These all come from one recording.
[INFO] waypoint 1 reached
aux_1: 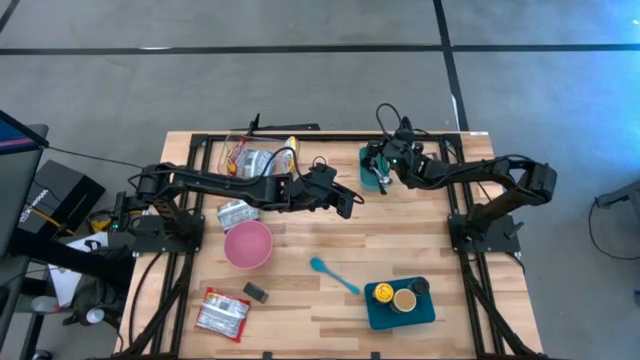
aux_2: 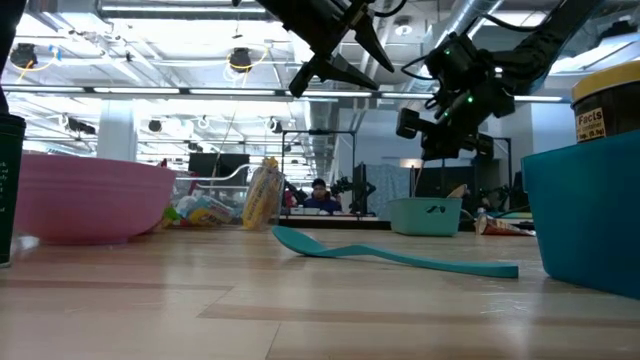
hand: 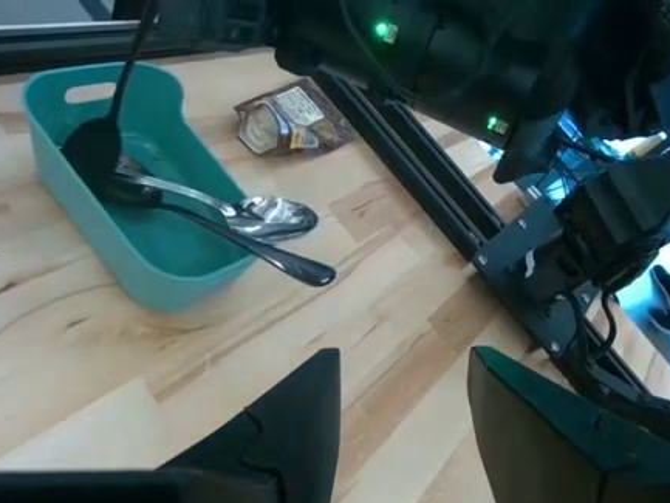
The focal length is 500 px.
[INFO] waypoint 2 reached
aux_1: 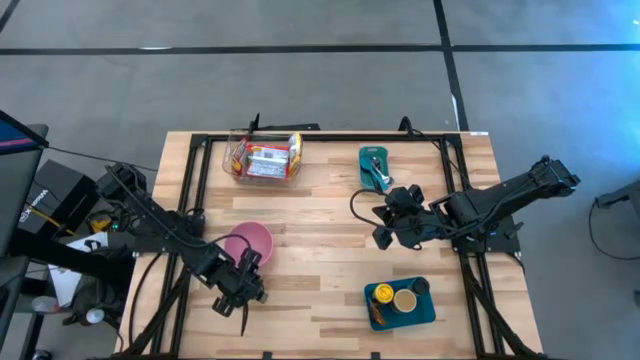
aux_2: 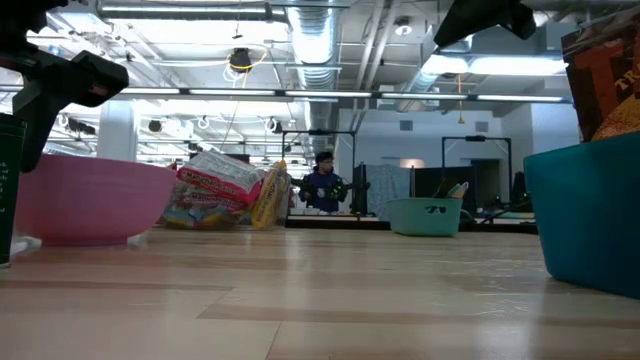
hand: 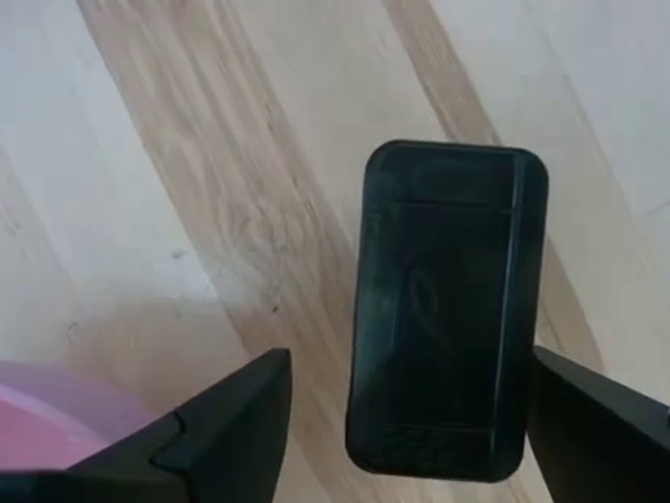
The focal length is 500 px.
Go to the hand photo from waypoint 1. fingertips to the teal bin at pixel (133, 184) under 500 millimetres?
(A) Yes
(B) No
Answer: A
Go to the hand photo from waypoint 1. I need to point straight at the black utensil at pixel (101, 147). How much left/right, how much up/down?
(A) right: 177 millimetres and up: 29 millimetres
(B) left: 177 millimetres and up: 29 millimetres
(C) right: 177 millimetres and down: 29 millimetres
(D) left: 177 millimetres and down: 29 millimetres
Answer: B
